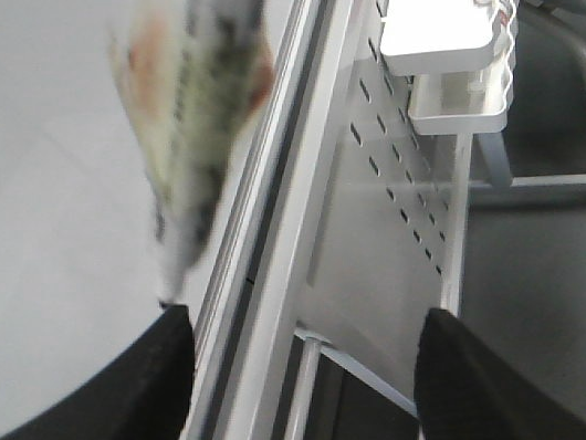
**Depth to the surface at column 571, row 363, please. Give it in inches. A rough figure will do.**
34 in

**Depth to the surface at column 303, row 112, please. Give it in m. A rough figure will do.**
0.29 m

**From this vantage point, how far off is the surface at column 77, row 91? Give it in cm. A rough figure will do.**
17 cm

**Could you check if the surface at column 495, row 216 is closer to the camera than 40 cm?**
nope

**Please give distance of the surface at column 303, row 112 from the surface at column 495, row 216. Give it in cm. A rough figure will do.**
79 cm

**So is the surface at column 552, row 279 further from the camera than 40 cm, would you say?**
yep

